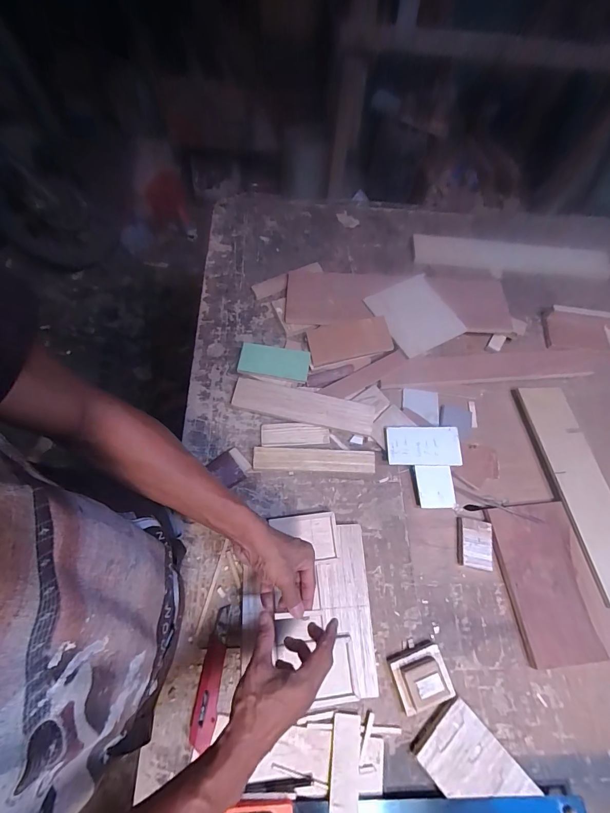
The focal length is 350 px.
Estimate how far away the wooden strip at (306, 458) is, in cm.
65.6
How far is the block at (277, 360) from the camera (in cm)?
71.5
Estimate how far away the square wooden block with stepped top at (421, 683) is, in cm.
52.5
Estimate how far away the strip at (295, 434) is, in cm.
67.8
